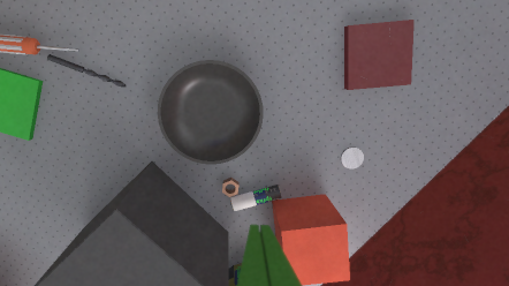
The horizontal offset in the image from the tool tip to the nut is 9 mm left.
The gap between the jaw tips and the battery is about 203 mm.
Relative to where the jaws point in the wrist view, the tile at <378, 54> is 50 mm up.
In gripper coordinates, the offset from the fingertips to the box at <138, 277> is 76 mm left, 106 mm down and 95 mm forward.
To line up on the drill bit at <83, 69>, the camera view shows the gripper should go up.
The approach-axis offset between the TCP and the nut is 187 mm.
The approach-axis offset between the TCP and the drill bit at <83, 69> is 193 mm.
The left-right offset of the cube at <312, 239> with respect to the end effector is 62 mm right.
